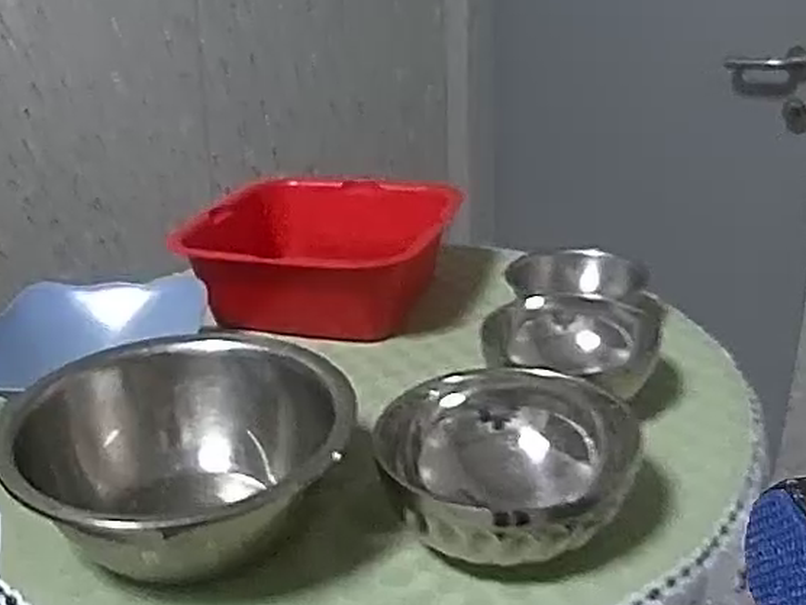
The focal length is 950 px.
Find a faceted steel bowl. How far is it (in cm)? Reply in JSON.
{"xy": [508, 469], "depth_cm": 60.6}
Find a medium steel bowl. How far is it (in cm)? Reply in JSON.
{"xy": [576, 341], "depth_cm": 73.6}
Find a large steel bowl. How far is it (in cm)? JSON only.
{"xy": [174, 457], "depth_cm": 69.1}
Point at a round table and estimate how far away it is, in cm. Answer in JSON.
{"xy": [308, 599], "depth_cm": 55.1}
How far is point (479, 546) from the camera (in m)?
0.53
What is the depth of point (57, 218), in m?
1.65
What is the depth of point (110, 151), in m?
1.66
